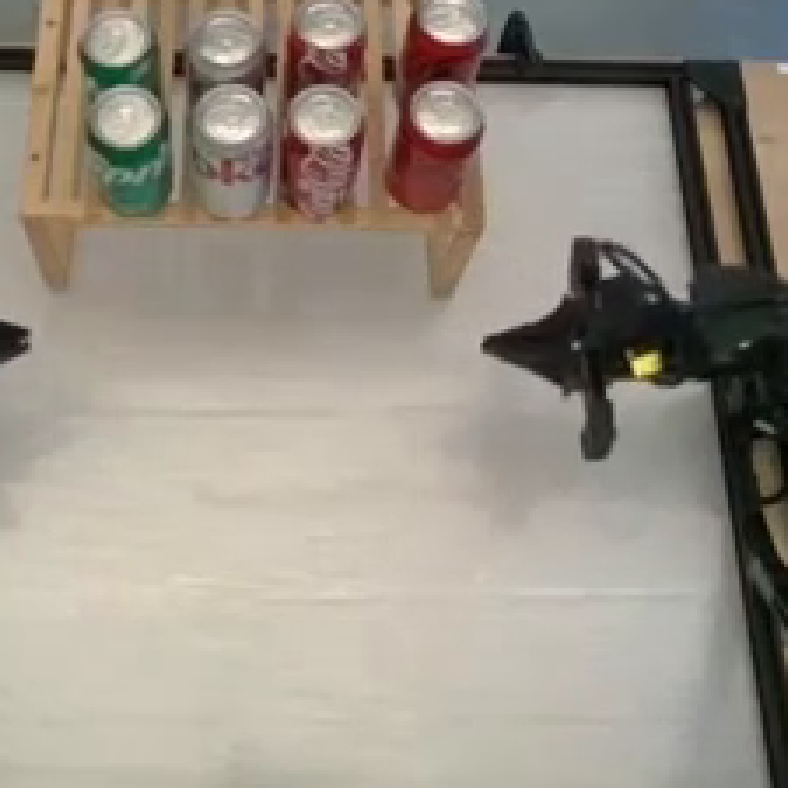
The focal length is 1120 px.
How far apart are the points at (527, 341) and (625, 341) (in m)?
0.11
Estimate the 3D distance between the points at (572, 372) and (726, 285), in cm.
13.9
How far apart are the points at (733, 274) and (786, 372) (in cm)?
9.2
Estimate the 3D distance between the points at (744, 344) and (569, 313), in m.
0.14
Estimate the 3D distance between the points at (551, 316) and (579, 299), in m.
0.03
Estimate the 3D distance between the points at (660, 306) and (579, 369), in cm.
8.2
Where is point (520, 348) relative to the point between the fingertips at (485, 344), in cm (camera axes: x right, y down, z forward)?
2.5, 0.1, -1.8
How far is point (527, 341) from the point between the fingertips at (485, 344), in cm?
3.5
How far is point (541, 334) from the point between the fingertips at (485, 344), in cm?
4.6
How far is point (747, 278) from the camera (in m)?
0.81
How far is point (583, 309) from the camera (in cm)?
91.2
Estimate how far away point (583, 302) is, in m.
0.92
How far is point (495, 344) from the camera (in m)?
0.92
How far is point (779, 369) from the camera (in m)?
0.84
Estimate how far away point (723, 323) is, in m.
0.80
